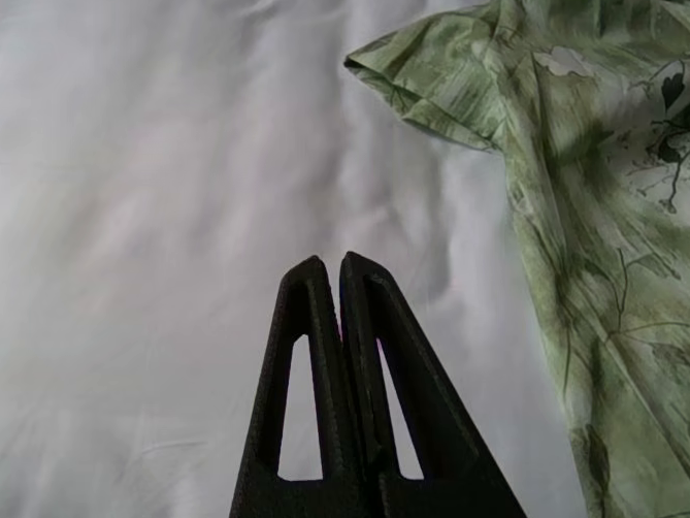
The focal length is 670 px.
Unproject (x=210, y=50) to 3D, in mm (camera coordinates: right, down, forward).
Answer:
(-92, -140, 456)

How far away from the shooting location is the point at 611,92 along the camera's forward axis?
1.372ft

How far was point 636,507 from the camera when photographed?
29.1 centimetres

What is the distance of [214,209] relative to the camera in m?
0.354

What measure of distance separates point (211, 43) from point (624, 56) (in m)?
0.266

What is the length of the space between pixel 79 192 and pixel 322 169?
136 mm

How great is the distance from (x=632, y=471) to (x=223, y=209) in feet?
0.754

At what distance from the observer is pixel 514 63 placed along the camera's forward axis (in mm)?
418

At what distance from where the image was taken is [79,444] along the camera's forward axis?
255mm

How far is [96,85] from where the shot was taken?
1.322ft

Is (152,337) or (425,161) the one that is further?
(425,161)

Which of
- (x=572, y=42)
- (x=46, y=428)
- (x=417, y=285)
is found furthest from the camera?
(x=572, y=42)

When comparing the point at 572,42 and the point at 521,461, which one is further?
the point at 572,42

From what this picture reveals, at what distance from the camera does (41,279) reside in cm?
30.2

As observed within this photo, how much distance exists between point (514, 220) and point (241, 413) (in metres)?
0.178

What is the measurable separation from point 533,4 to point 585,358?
264 mm

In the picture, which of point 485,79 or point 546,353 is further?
point 485,79

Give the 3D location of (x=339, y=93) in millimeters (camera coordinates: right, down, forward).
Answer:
(-6, -107, 450)

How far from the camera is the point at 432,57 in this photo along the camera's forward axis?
45.4 centimetres

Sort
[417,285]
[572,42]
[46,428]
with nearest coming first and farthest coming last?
[46,428]
[417,285]
[572,42]

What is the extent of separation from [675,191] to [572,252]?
0.095 meters

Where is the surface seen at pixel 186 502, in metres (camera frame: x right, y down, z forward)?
(-0.062, 0.094, 0.249)

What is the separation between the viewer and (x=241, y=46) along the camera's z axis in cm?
46.6
